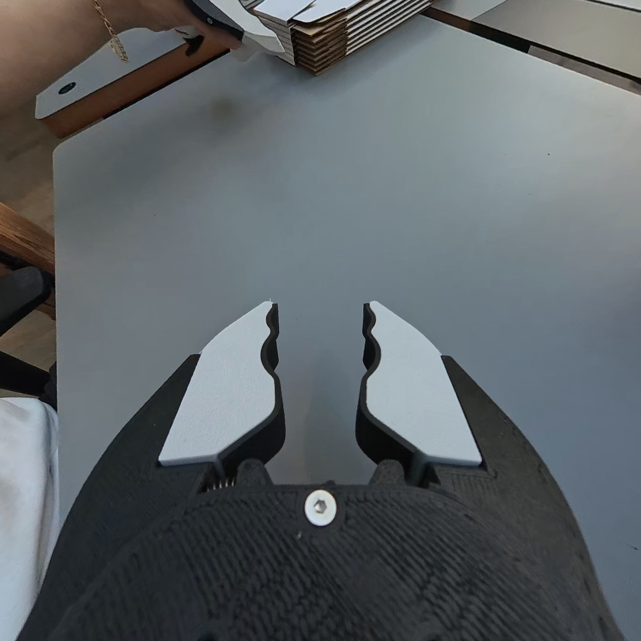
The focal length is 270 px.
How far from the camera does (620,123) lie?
0.232 metres

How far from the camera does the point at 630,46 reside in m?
0.268

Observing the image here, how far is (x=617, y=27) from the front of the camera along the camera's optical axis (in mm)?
283

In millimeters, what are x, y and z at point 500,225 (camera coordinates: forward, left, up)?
(215, -144, 76)

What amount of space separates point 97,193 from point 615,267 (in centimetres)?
54.8

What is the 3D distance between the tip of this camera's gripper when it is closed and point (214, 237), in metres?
0.190

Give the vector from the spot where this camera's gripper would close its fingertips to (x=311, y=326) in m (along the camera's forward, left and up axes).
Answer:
(0.068, 0.007, -0.013)

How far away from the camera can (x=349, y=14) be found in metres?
0.338

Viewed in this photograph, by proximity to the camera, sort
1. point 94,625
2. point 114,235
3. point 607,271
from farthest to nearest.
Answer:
point 114,235
point 607,271
point 94,625

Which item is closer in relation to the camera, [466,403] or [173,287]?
[466,403]

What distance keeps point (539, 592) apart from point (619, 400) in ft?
0.579

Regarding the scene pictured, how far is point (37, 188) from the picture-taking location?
191.2 cm

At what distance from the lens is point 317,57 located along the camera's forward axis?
1.159ft

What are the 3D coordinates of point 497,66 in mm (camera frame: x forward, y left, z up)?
(298, -196, 282)

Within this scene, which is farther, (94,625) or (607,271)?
(607,271)

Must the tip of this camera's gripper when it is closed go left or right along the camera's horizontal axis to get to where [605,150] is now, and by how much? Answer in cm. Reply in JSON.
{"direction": "right", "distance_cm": 23.7}

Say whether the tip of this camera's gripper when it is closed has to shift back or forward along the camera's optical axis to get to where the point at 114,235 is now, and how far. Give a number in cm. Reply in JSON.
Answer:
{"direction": "forward", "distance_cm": 16.9}

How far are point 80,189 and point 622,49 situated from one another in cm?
64.9

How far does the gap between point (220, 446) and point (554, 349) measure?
0.664ft

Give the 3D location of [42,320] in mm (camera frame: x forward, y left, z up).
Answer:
(1341, 1386, 1)

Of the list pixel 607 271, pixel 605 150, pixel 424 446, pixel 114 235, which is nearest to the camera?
pixel 424 446

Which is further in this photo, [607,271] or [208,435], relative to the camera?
[607,271]

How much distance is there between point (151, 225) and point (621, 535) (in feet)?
1.441

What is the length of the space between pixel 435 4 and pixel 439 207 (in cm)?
38.6

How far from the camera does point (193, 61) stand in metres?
0.470

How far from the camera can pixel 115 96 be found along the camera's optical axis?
1.505ft

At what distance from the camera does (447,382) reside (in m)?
0.082
